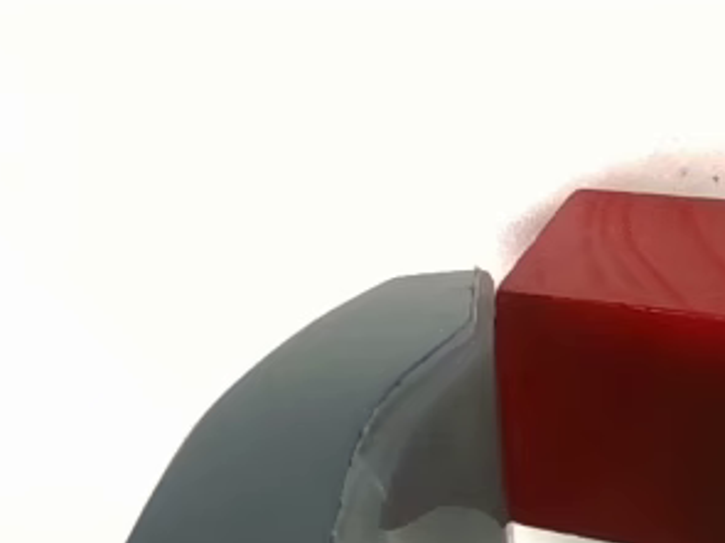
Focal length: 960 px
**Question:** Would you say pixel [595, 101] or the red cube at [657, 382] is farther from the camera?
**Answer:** Pixel [595, 101] is deeper.

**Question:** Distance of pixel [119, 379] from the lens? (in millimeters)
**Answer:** Around 231mm.

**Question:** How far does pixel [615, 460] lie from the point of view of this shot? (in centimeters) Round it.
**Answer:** Around 12cm.

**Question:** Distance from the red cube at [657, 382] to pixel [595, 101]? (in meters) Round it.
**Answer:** My estimate is 0.05m.

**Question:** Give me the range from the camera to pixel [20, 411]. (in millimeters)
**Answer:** About 253mm.

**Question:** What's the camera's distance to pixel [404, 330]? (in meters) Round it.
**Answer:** I'd say 0.11m.

